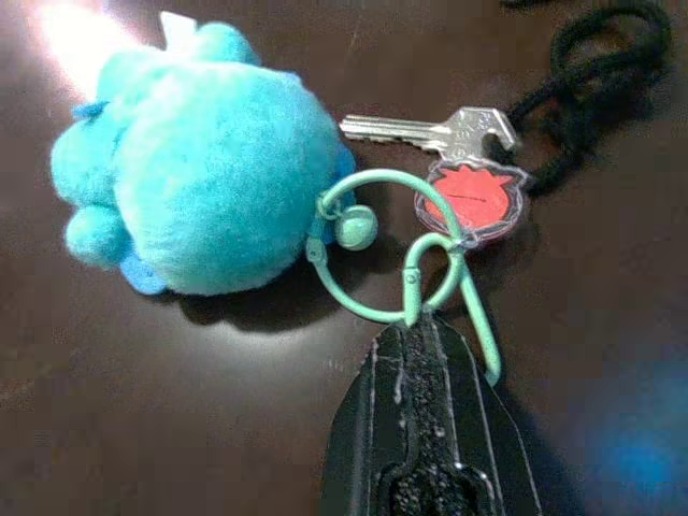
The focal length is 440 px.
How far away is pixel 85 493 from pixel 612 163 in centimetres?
17.6

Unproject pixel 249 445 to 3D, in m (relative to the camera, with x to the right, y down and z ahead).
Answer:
(-0.027, 0.051, 0.118)

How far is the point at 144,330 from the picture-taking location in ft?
0.451

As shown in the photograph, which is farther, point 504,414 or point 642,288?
point 642,288

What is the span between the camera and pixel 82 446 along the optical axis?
0.419ft

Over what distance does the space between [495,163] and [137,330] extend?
12.1cm

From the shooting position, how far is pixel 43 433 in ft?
0.434

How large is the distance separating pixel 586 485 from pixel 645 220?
70mm

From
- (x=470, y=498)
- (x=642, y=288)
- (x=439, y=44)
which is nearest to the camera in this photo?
(x=470, y=498)

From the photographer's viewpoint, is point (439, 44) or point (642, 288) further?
point (439, 44)

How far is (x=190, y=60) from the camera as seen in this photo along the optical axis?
0.385ft

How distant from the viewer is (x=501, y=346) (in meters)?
0.113

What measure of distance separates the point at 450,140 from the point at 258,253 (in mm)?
69

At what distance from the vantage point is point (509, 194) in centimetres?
11.9

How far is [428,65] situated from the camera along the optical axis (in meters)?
0.156

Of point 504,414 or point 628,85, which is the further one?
point 628,85

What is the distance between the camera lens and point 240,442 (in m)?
0.119

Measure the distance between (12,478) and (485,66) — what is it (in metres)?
0.199

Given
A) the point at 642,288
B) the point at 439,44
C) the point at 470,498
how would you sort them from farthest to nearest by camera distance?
the point at 439,44 → the point at 642,288 → the point at 470,498

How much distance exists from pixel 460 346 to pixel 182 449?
8.3cm

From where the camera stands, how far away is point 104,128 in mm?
117

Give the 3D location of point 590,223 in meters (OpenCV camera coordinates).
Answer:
(0.067, -0.009, 0.120)

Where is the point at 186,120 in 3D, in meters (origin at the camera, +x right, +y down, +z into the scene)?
(-0.038, -0.032, 0.101)
